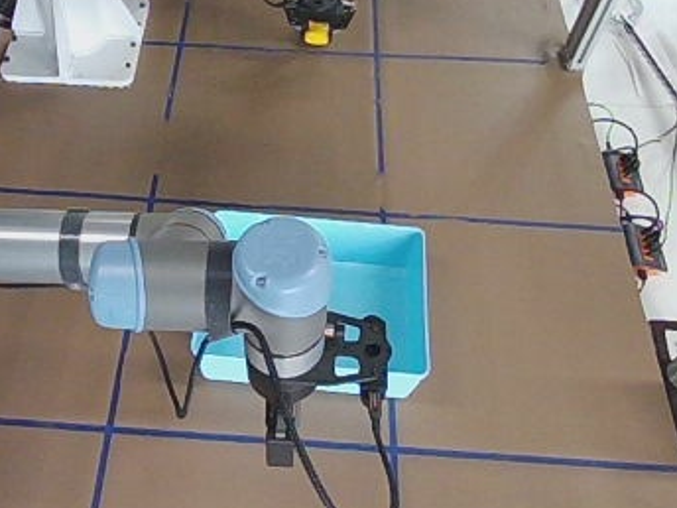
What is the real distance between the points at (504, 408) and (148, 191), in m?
0.67
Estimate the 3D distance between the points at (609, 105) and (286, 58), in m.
0.69
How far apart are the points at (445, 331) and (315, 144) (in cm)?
41.7
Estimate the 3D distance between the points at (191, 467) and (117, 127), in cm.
64.9
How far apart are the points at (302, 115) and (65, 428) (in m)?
0.70
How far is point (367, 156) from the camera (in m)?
1.31
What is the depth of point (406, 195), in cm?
126.3
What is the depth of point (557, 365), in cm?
108.1
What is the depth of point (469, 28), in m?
1.52
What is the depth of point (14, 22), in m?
1.47
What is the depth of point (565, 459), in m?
1.00
